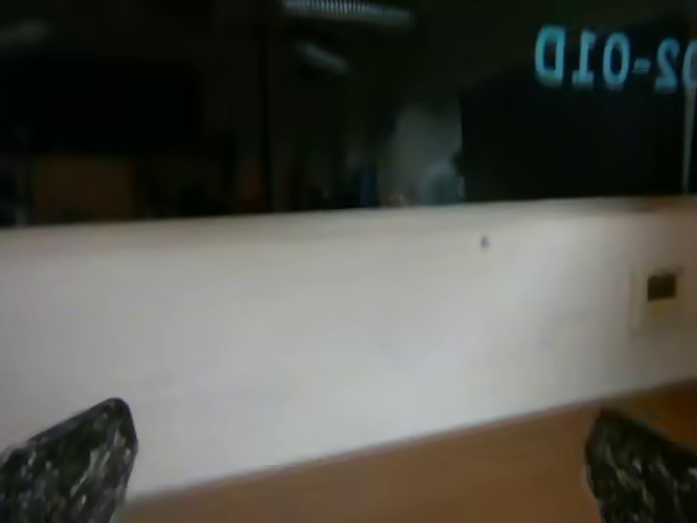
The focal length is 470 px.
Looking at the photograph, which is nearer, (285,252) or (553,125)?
(285,252)

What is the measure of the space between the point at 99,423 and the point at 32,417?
0.679 meters

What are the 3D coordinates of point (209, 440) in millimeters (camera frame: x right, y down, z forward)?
(-204, 265, 704)

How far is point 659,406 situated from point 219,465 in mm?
832

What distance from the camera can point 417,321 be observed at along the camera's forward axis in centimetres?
77.7

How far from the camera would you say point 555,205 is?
0.830m

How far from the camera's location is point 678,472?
0.224 ft

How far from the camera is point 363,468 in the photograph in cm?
73.6

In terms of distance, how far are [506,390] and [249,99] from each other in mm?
660

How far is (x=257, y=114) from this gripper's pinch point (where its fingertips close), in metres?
0.612

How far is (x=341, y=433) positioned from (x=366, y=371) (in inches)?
4.37

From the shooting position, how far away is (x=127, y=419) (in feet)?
0.310

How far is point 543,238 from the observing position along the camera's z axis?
82.9cm

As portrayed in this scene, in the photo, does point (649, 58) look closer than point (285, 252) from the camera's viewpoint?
No

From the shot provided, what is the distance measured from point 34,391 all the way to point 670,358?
1.162 metres

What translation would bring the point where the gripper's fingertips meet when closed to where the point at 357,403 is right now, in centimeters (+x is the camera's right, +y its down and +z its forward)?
(1.3, 19.7, 67.3)

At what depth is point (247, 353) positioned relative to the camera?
0.699 m

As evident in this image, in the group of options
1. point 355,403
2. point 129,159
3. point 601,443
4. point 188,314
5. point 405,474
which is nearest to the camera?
point 601,443

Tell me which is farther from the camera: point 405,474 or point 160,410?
point 405,474

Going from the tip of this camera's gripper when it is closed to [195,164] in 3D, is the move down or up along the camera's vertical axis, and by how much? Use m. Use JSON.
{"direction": "up", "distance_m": 0.162}

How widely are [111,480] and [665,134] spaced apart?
1.067 meters

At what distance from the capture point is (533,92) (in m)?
0.771

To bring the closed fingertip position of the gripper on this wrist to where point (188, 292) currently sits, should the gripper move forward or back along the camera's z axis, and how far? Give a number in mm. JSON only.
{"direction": "forward", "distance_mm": 564}

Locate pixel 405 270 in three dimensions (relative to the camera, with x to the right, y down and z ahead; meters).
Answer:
(0.093, 0.015, 0.755)

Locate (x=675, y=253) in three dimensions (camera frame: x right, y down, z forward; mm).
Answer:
(677, -17, 937)

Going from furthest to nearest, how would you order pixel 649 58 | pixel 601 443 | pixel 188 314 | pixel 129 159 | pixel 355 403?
pixel 649 58 > pixel 355 403 > pixel 188 314 > pixel 129 159 > pixel 601 443

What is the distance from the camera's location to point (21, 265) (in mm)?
594
